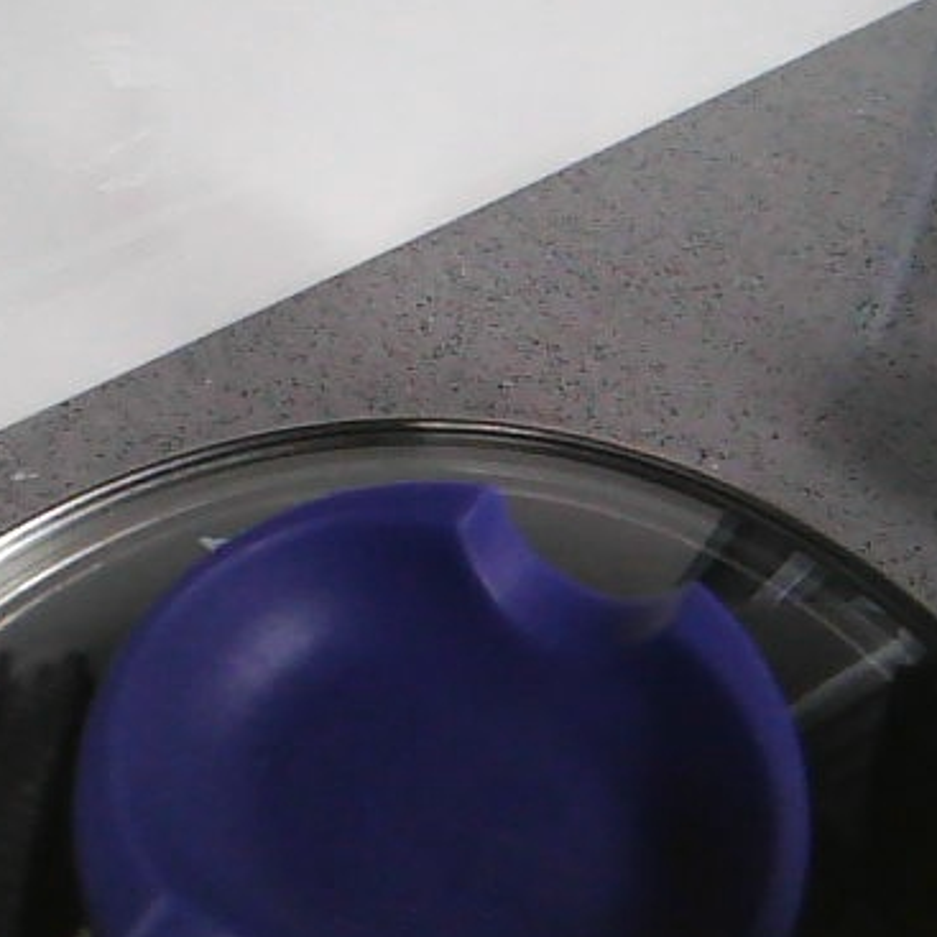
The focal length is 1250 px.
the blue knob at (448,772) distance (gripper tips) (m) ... 0.005
